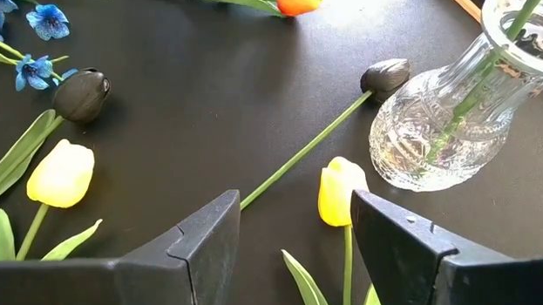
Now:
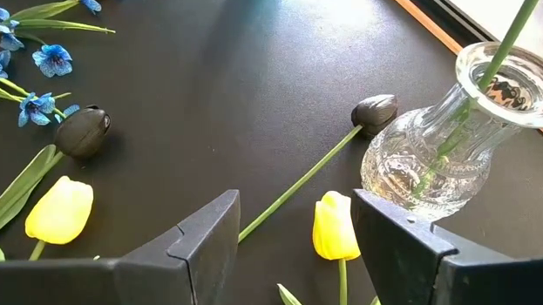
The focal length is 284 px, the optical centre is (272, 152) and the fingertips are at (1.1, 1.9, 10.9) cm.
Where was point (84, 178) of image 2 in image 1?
[85, 141]
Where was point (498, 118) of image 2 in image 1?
[527, 70]
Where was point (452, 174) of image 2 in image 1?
[468, 137]
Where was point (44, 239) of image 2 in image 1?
[46, 202]
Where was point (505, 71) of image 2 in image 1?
[536, 19]
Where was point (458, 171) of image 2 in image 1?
[474, 133]
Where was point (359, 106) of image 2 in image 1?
[369, 71]
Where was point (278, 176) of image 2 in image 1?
[283, 142]
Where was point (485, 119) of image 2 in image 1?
[508, 76]
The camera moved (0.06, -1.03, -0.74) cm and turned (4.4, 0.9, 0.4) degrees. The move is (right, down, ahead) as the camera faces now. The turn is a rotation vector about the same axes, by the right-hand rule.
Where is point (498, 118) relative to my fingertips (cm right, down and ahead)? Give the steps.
Match in image 1: (527, 70)
Lens distortion: small
Corrected for the turn = (527, 70) rotated by (-4.4, -0.9, -0.4) degrees = (514, 92)
Parallax in y = 92 - 118 = -26 px
Pixels from centre = 92 - 152 = -60 px
Depth = (focal length * move down - pixels from centre * move ahead) / parallax = (284 * (-1.03) - (-60) * (-0.74)) / (-26) = (-292.52 - 44.4) / (-26) = -336.92 / (-26) = 13.0 cm
Right of the camera: about 10.5 cm
Down from the camera: about -1.6 cm
Offset = (right, down, depth) - fingertips = (10.5, -1.6, 13.0) - (1.1, 1.9, 10.9) = (9.4, -3.5, 2.1) cm
If I closed now, would that point be between the fingertips? no
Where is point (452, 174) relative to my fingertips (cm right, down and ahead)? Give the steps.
Match in image 1: (468, 137)
Lens distortion: small, but the point shifts too little to triangulate reliably
Depth: about 16.7 cm
Right of the camera = (x - centre x) * depth / focal length = (452 - 272) * 16.7 / 284 = 10.6 cm
Down from the camera = (y - centre y) * depth / focal length = (174 - 152) * 16.7 / 284 = 1.3 cm
Offset = (right, down, depth) - fingertips = (10.6, 1.3, 16.7) - (1.1, 1.9, 10.9) = (9.5, -0.6, 5.8) cm
If I closed now, would that point be between the fingertips? no
